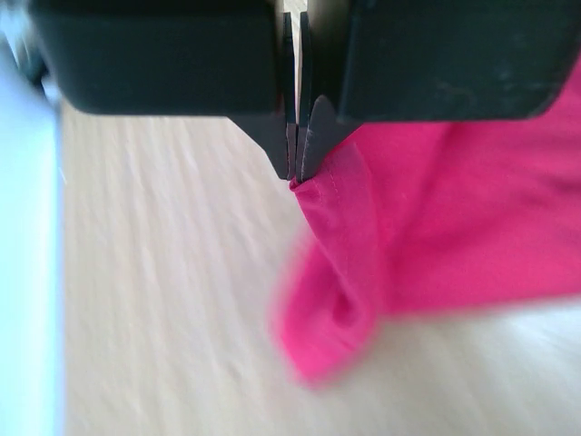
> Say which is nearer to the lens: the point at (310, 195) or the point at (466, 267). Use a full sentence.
Between the point at (310, 195) and the point at (466, 267), the one that comes first in depth is the point at (310, 195).
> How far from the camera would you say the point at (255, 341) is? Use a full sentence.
From where the picture was taken, the point at (255, 341) is about 221 mm away.
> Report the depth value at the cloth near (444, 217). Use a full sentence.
The scene depth at the cloth near (444, 217) is 185 mm.
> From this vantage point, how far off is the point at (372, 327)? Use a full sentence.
The point at (372, 327) sits 184 mm from the camera.
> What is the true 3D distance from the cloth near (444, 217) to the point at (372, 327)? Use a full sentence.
distance from the cloth near (444, 217) to the point at (372, 327) is roughly 68 mm
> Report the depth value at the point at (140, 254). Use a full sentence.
The distance between the lens and the point at (140, 254) is 297 mm.
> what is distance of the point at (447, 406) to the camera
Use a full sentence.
The camera sees the point at (447, 406) at a depth of 164 mm.
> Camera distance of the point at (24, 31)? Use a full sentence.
The estimated depth of the point at (24, 31) from the camera is 405 mm.
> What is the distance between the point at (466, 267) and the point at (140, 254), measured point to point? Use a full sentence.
The 3D distance between the point at (466, 267) and the point at (140, 254) comes to 245 mm.
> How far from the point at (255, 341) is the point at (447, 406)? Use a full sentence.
The vector from the point at (447, 406) to the point at (255, 341) has a length of 111 mm.
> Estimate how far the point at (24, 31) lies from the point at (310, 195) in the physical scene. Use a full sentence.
Measured in 3D, the distance from the point at (310, 195) to the point at (24, 31) is 453 mm.
